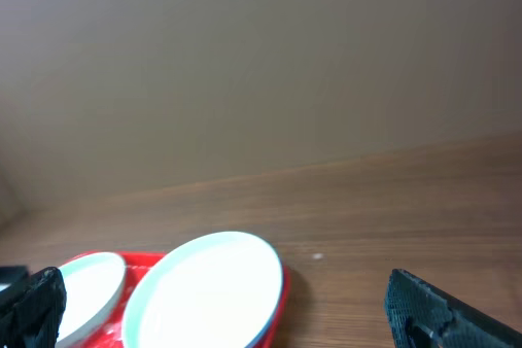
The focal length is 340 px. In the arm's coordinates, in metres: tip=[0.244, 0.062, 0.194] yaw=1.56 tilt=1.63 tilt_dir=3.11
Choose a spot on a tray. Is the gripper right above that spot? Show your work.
Tray: at (279, 306)
Going straight down, the gripper lands: below the picture
Offset right in the picture ≈ -0.007 m
Offset up in the picture ≈ 0.170 m
Picture right, in the arm's axes = (cos(yaw), sin(yaw)) = (cos(1.56), sin(1.56)) = (0.011, 1.000)
Picture up, in the arm's axes = (-sin(yaw), cos(yaw)) = (-1.000, 0.011)
Move = offset right × picture right + offset up × picture up = -0.007 × (0.011, 1.000) + 0.170 × (-1.000, 0.011) = (-0.170, -0.005) m
Target = tip + move = (0.244, 0.062) + (-0.170, -0.005) = (0.074, 0.057) m
Distance to move = √((-0.170)² + (-0.005)²) = 0.170 m
Lined up (within 0.02 m)? 0.170 ≥ 0.02, so no
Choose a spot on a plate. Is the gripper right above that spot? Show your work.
Plate: at (203, 285)
Going straight down, the gripper lands: below the picture
Offset right in the picture ≈ -0.095 m
Offset up in the picture ≈ 0.245 m
Picture right, in the arm's axes = (cos(yaw), sin(yaw)) = (cos(1.56), sin(1.56)) = (0.011, 1.000)
Picture up, in the arm's axes = (-sin(yaw), cos(yaw)) = (-1.000, 0.011)
Move = offset right × picture right + offset up × picture up = -0.095 × (0.011, 1.000) + 0.245 × (-1.000, 0.011) = (-0.246, -0.092) m
Target = tip + move = (0.244, 0.062) + (-0.246, -0.092) = (-0.002, -0.030) m
Distance to move = √((-0.246)² + (-0.092)²) = 0.263 m
Lined up (within 0.02 m)? 0.263 ≥ 0.02, so no
